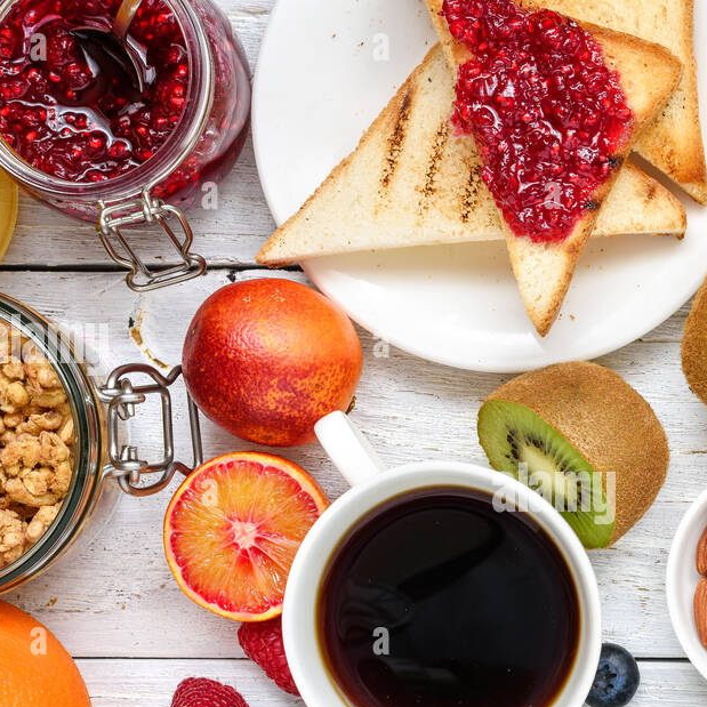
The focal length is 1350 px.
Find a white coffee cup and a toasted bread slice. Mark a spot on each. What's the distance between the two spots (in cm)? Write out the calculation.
White coffee cup: pixel (311, 592), depth ≈ 37.3 cm
Toasted bread slice: pixel (434, 186), depth ≈ 40.5 cm
Difference across the image ≈ 12.5 cm
Depth difference = 40.5 - 37.3 = 3.2 cm
Distance = sqrt(difference across the image^2 + depth difference^2) = sqrt(12.5^2 + 3.2^2) = 12.9 cm
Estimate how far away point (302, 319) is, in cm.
39.2
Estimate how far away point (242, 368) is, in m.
0.385
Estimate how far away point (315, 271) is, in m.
0.407
